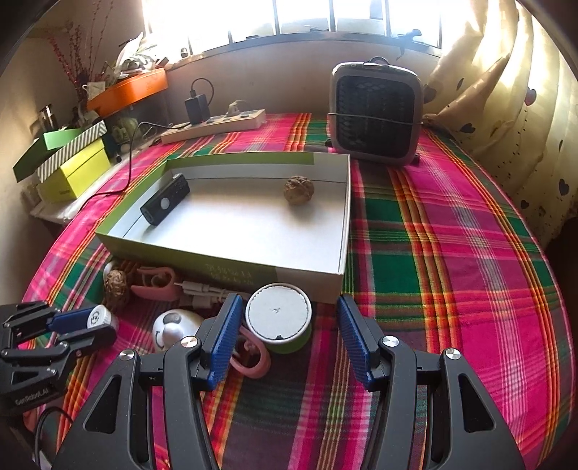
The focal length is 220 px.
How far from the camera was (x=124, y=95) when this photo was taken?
1.209ft

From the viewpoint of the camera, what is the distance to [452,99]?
31.1 centimetres

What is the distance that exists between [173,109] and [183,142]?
27.8 centimetres

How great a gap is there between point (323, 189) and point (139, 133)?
603 millimetres

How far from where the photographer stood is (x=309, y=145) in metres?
0.313

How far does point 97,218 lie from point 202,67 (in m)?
0.514

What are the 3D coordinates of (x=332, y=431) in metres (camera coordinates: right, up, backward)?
(0.024, -0.101, -0.086)

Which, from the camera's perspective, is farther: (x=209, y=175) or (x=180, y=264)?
(x=209, y=175)

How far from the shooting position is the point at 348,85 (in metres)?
0.205

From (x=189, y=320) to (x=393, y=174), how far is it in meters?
0.262

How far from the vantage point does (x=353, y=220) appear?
0.194 metres

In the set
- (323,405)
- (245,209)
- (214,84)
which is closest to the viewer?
(323,405)

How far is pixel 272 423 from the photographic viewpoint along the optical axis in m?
0.092

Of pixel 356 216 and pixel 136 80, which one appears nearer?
pixel 356 216

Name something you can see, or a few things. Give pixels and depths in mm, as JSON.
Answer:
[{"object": "round white-lidded tin", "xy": [278, 316], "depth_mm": 106}]

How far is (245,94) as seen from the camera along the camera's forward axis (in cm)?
50.7

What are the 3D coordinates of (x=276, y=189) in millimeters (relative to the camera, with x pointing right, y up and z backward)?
(-11, 57, -234)

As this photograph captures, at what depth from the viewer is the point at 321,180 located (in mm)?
234
